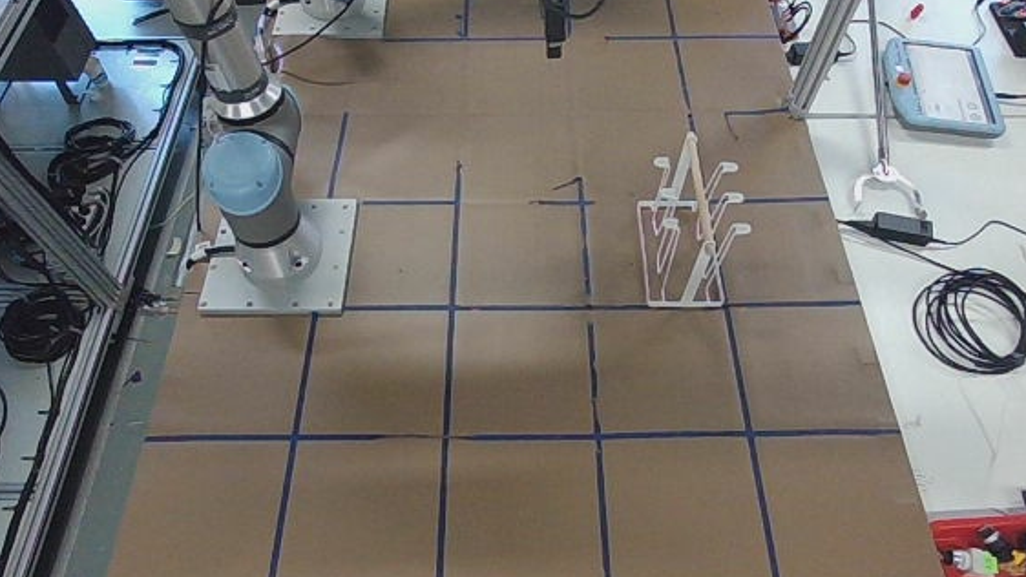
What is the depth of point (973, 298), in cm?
126.1
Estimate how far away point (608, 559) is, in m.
0.969
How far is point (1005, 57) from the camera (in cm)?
161.1
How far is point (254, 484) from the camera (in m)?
1.028
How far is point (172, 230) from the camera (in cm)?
229.9
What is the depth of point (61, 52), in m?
2.214
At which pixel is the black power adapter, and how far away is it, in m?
(915, 229), 1.330 m
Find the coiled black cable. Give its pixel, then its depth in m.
(973, 320), 1.233 m
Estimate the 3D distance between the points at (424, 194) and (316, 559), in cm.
69.5
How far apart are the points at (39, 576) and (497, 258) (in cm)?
149.6
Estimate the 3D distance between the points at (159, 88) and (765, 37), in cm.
207.6
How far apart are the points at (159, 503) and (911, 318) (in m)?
1.324
